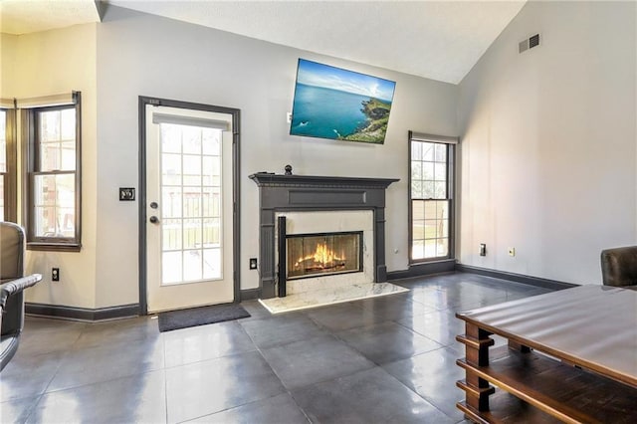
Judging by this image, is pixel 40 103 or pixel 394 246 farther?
pixel 394 246

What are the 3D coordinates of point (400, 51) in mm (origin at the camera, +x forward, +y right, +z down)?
(4324, 1113, -2179)

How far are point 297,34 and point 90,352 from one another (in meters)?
3.71

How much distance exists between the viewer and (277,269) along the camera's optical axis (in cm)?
379

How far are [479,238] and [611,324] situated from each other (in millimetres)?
3619

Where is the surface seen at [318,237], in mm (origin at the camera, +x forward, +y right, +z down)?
(4180, 7, 333)

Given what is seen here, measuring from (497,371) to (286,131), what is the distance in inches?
125

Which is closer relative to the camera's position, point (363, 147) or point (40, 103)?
point (40, 103)

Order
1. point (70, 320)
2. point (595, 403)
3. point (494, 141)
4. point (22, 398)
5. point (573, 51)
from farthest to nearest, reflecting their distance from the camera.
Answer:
point (494, 141)
point (573, 51)
point (70, 320)
point (22, 398)
point (595, 403)

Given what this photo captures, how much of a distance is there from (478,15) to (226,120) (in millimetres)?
3522

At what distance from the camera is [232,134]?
11.7 feet

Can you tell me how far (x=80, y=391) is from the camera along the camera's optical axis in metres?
1.88

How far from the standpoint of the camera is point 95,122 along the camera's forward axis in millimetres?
3037

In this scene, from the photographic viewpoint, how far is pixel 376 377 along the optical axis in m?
2.03

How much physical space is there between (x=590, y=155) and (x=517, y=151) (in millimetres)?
845

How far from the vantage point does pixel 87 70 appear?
119 inches

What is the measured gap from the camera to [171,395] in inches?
72.9

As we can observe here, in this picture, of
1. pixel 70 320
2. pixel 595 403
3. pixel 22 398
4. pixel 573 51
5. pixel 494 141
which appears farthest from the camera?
pixel 494 141

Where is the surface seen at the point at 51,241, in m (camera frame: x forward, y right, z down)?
(3.13, -2.62, 0.29)

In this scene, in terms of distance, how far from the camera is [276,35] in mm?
3691

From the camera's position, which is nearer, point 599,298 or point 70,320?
point 599,298

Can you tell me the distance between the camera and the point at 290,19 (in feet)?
11.6

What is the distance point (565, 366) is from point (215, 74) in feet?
12.5
